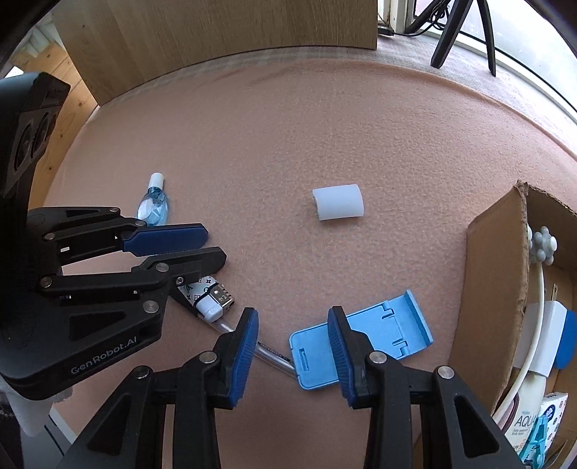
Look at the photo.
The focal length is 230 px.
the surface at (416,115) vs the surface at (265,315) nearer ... the surface at (265,315)
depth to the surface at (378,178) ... 5.9 inches
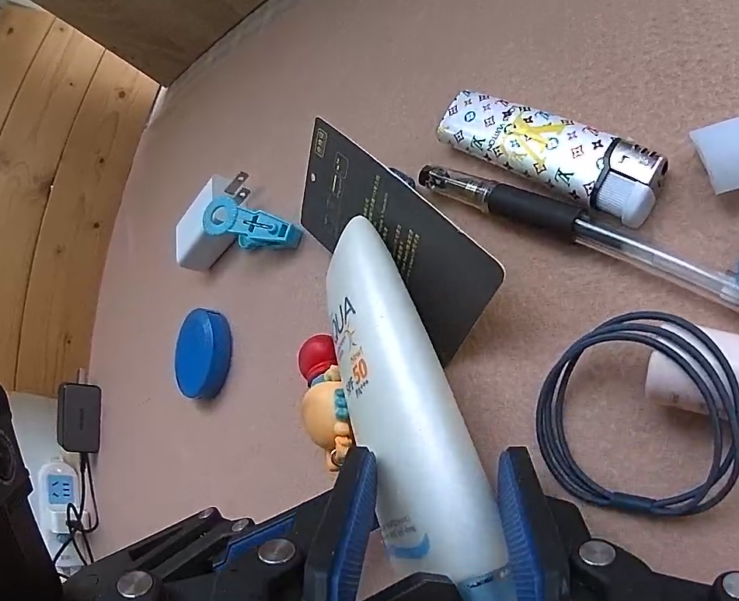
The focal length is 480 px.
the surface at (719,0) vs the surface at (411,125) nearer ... the surface at (719,0)
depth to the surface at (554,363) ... 5.0 inches
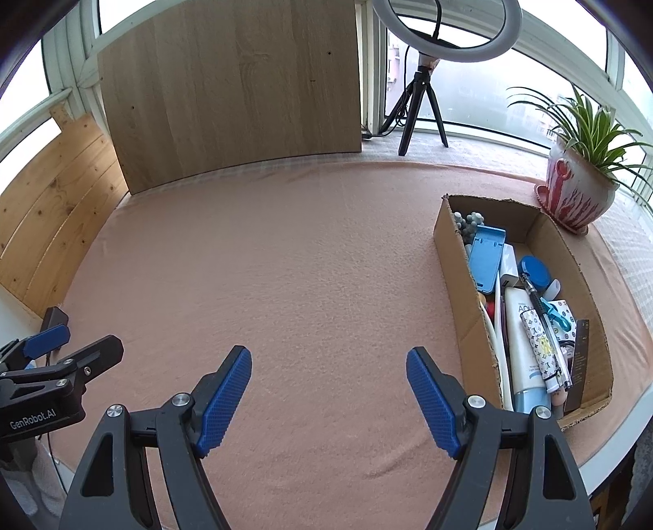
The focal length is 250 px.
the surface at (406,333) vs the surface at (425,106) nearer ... the surface at (406,333)
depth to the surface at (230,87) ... 13.1 inches
